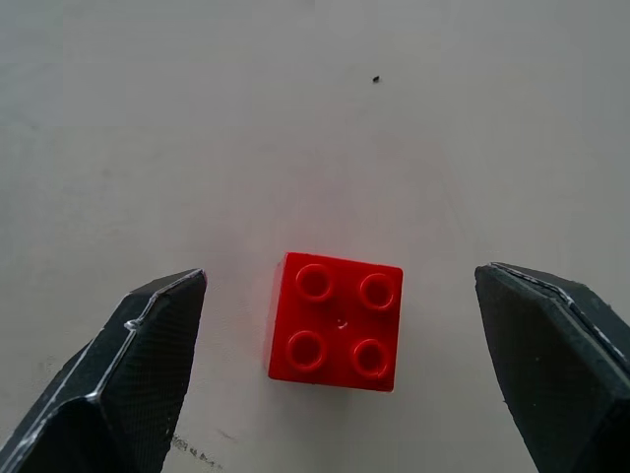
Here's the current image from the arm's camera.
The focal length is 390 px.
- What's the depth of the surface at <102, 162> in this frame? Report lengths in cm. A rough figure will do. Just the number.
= 12
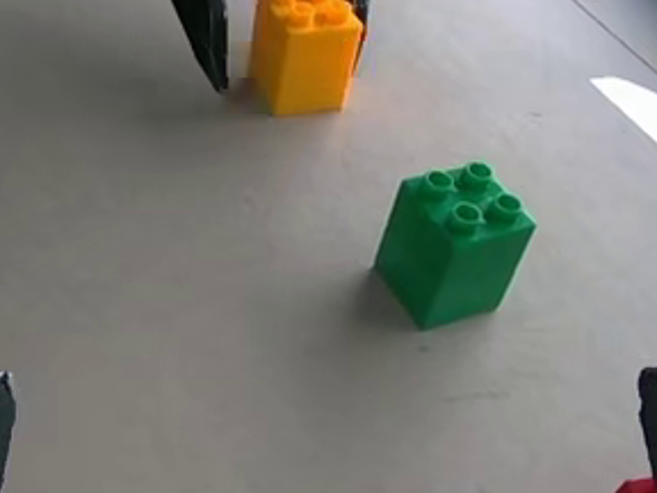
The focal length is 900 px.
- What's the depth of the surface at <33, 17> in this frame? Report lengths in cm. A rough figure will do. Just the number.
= 36
